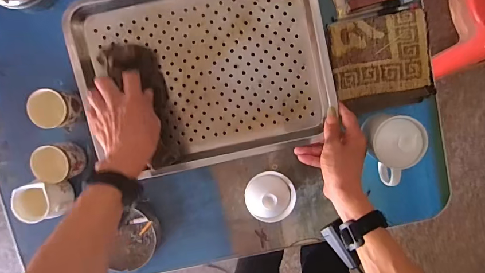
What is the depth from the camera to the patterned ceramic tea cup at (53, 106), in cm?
53.0
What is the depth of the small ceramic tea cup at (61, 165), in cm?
54.0
